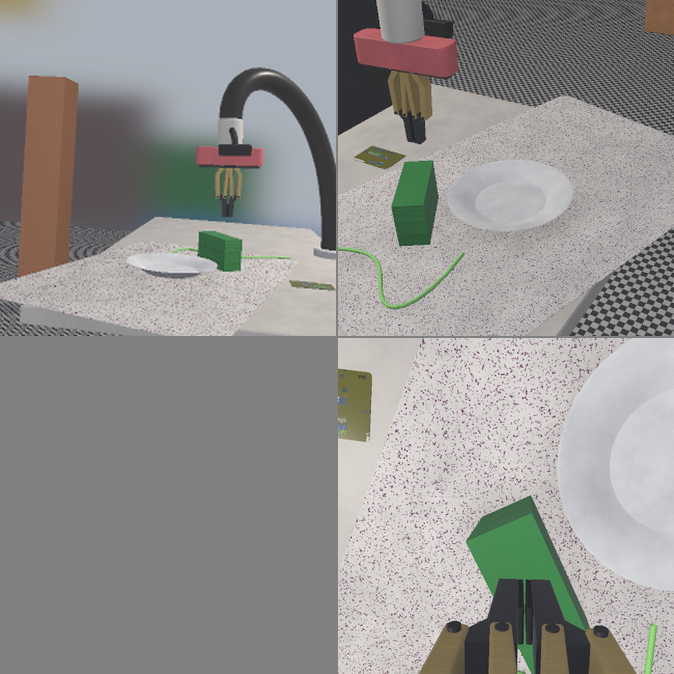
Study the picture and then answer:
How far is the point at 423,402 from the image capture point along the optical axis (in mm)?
247

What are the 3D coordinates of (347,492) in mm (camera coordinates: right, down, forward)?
(-134, -12, 266)

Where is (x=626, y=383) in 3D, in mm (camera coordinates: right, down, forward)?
(86, -87, 223)

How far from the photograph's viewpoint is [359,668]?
0.974 feet

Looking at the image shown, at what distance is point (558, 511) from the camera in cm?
25.6

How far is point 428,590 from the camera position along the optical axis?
277 mm

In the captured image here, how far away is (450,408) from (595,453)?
0.119m

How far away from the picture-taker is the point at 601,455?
0.780ft

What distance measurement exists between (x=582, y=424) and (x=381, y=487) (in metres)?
0.170

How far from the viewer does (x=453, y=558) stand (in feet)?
0.885

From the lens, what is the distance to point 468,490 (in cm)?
25.8

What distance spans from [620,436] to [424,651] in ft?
0.830

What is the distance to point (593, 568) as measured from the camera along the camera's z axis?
26.2cm

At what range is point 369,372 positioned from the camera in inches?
9.71

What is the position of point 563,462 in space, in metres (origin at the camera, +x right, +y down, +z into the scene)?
(0.042, -0.032, 0.229)

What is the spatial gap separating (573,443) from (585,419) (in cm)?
1.9

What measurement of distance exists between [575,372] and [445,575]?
19.6cm
